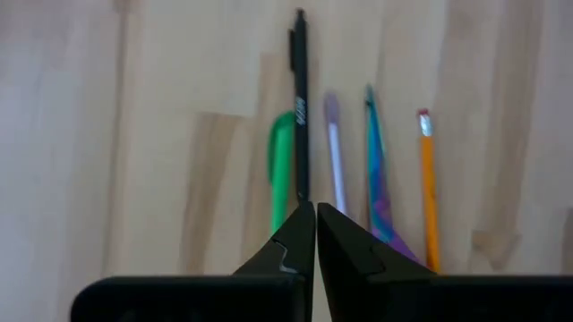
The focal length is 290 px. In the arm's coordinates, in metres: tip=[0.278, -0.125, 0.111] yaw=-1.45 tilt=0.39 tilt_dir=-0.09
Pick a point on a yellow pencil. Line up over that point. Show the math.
Yellow pencil: at (426, 142)
Spot straight below the gripper: (290, 193)
Error right in the picture ≈ 0.103 m
Error up in the picture ≈ 0.038 m
Picture right, in the arm's axes = (cos(yaw), sin(yaw)) = (cos(-1.45), sin(-1.45)) = (0.121, -0.993)
Picture up, in the arm's axes = (-sin(yaw), cos(yaw)) = (0.993, 0.121)
Move = error right * picture right + error up * picture up = 0.103 * (0.121, -0.993) + 0.038 * (0.993, 0.121) = (0.050, -0.098) m
Target = tip + move = (0.278, -0.125) + (0.050, -0.098) = (0.328, -0.223) m
Distance to move = sqrt(0.050^2 + (-0.098)^2) = 0.110 m
Lined up before the move (within 0.02 m)? 0.110 >= 0.02, so no
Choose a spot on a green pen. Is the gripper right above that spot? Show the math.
Green pen: at (279, 151)
Spot straight below the gripper: (290, 193)
Error right in the picture ≈ -0.009 m
Error up in the picture ≈ 0.031 m
Picture right, in the arm's axes = (cos(yaw), sin(yaw)) = (cos(-1.45), sin(-1.45)) = (0.121, -0.993)
Picture up, in the arm's axes = (-sin(yaw), cos(yaw)) = (0.993, 0.121)
Move = error right * picture right + error up * picture up = -0.009 * (0.121, -0.993) + 0.031 * (0.993, 0.121) = (0.030, 0.013) m
Target = tip + move = (0.278, -0.125) + (0.030, 0.013) = (0.308, -0.112) m
Distance to move = sqrt(0.030^2 + 0.013^2) = 0.033 m
Lined up (within 0.02 m)? 0.033 >= 0.02, so no
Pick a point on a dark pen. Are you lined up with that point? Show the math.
Dark pen: at (299, 57)
Spot straight below the gripper: (290, 193)
Error right in the picture ≈ 0.005 m
Error up in the picture ≈ 0.101 m
Picture right, in the arm's axes = (cos(yaw), sin(yaw)) = (cos(-1.45), sin(-1.45)) = (0.121, -0.993)
Picture up, in the arm's axes = (-sin(yaw), cos(yaw)) = (0.993, 0.121)
Move = error right * picture right + error up * picture up = 0.005 * (0.121, -0.993) + 0.101 * (0.993, 0.121) = (0.101, 0.007) m
Target = tip + move = (0.278, -0.125) + (0.101, 0.007) = (0.379, -0.118) m
Distance to move = sqrt(0.101^2 + 0.007^2) = 0.101 m
Lined up (within 0.02 m)? 0.101 >= 0.02, so no
